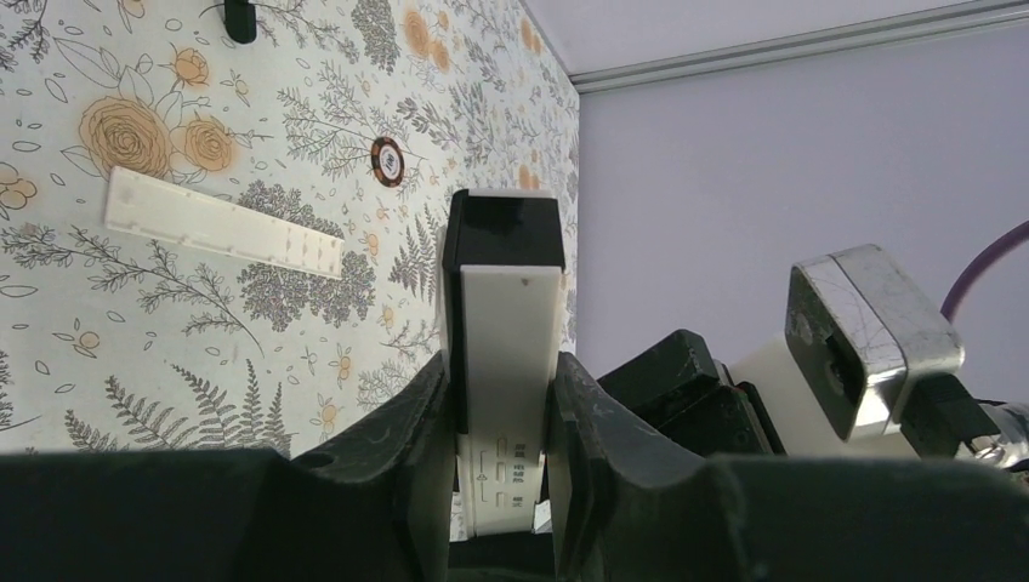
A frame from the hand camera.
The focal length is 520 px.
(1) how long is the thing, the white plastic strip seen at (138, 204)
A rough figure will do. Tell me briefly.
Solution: Estimated 14cm.
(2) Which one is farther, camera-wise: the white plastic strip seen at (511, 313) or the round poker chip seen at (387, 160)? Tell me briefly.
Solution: The round poker chip, I'd say.
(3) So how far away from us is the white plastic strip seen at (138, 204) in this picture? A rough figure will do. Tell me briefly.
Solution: About 24cm from the camera.
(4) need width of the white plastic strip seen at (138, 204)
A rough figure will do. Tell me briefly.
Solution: Close to 3cm.
